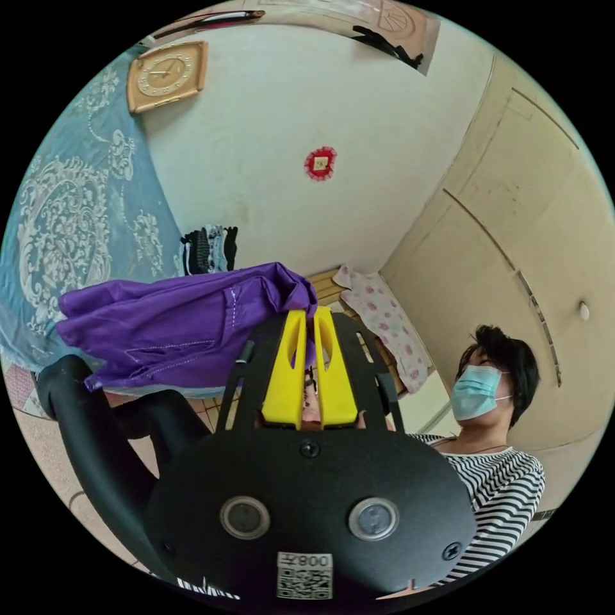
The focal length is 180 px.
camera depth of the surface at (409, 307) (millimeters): 2962
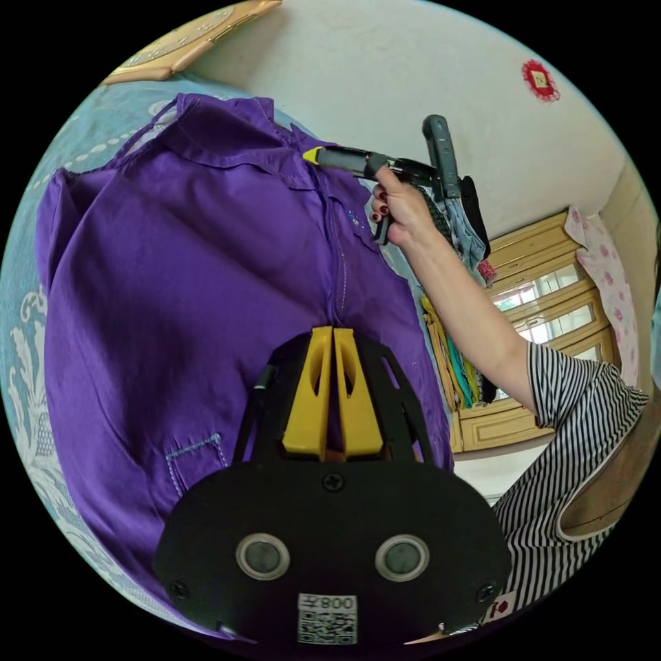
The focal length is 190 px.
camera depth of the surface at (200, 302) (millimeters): 99
